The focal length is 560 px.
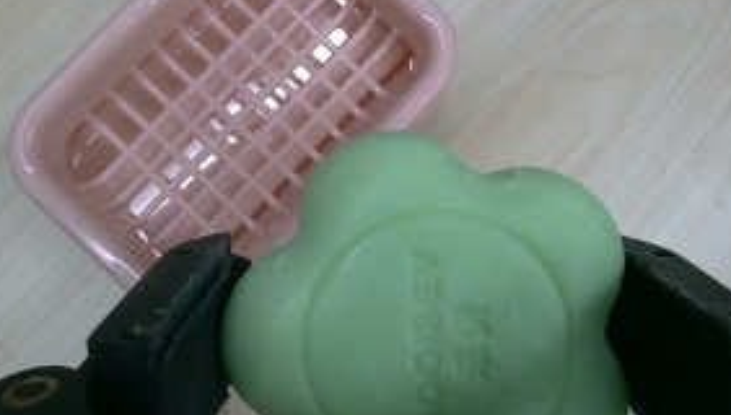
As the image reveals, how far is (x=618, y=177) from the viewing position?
0.20 meters

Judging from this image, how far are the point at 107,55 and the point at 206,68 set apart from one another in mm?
29

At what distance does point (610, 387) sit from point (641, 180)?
0.14 meters

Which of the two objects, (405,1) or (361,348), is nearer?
(361,348)

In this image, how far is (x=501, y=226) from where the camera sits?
0.08m

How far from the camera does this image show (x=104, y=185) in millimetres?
175

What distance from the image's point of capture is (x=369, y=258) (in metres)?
0.08

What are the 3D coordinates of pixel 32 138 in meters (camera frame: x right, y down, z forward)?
(-0.096, -0.020, 0.163)

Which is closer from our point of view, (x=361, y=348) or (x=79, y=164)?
(x=361, y=348)

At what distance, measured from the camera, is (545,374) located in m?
0.08

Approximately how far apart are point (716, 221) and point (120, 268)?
0.649 feet

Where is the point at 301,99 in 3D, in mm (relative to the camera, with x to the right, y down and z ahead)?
(-21, -35, 186)

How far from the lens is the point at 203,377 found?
0.08 metres

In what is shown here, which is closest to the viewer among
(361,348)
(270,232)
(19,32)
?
(361,348)

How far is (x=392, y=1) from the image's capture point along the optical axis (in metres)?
0.18

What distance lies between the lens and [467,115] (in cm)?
20.0

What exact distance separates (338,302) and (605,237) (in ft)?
0.13
